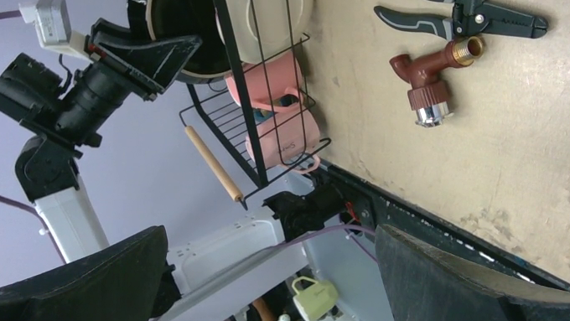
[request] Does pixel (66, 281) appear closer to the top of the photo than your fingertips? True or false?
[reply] False.
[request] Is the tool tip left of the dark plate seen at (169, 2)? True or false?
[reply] false
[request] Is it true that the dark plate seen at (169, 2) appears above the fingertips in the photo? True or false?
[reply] True.
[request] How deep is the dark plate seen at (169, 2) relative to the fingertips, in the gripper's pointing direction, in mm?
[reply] 358 millimetres in the pointing direction.
